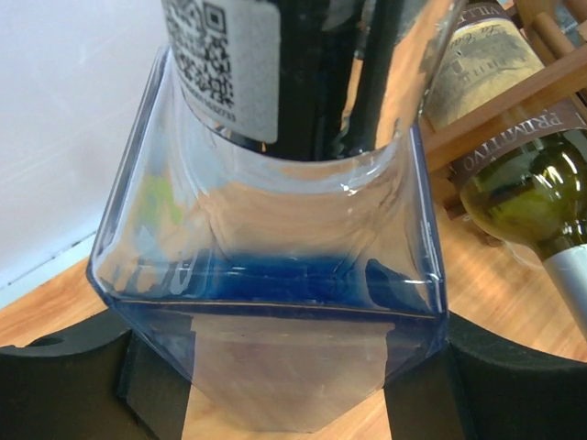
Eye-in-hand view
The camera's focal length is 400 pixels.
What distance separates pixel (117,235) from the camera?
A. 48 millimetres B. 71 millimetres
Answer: B.
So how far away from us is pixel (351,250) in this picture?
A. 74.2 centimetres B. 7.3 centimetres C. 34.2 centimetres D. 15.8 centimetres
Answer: B.
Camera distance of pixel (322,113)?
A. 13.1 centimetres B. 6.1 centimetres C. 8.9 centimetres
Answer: B.
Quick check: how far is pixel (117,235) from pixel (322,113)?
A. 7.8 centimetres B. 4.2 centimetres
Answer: B.
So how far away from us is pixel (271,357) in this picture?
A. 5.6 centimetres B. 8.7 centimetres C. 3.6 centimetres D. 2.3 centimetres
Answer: B.
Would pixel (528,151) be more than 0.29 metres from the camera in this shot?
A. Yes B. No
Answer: B.
